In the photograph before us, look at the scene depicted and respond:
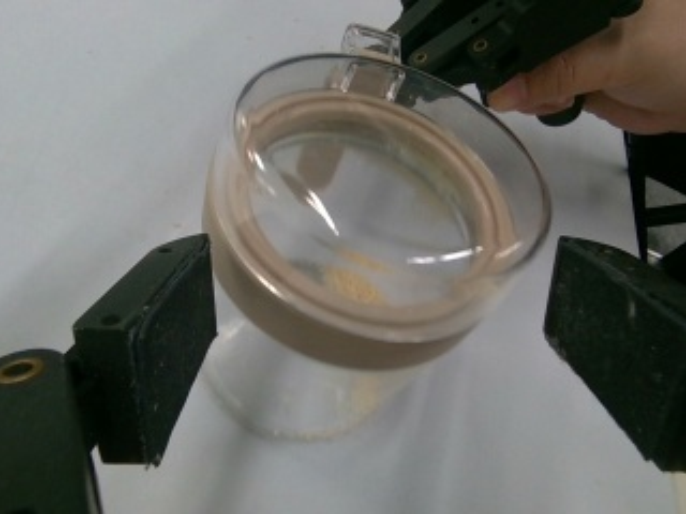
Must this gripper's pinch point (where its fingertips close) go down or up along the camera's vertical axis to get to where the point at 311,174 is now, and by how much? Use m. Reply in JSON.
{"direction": "up", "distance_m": 0.023}

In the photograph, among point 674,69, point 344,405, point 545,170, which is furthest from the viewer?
point 545,170

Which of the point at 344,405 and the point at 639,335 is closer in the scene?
the point at 639,335

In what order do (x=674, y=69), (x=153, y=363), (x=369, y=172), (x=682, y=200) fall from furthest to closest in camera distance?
(x=682, y=200), (x=674, y=69), (x=369, y=172), (x=153, y=363)

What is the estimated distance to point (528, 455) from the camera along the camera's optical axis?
18.9cm

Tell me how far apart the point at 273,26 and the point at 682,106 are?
23.7 cm

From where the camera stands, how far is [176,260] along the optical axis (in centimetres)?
8.7

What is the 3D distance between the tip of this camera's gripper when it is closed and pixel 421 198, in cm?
2.8

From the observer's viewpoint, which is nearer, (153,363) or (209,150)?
(153,363)

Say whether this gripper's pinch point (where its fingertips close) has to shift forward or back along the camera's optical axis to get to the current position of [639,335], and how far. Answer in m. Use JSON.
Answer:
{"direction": "back", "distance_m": 0.035}

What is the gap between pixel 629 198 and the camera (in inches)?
12.13

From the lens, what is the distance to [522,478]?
0.601ft

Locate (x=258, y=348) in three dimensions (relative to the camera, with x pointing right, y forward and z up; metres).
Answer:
(-0.033, 0.182, -0.036)

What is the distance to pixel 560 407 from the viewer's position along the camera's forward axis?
206 mm

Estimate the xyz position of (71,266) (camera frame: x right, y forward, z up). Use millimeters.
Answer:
(-105, 178, -4)

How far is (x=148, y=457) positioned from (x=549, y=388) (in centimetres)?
18.8

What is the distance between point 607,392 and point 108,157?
0.213 m

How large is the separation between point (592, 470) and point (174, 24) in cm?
32.0

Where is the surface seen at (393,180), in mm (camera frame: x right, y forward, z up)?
(14, 128, 21)

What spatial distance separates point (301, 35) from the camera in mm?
309

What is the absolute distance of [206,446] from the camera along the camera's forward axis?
0.157m

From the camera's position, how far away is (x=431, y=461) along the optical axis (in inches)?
6.95

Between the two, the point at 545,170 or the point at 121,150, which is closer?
the point at 121,150

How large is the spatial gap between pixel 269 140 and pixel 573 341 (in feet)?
0.256

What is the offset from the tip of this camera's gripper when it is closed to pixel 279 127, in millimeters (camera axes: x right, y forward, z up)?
(-23, -3, 33)

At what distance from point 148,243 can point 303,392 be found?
0.089m

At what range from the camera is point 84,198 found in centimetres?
19.6
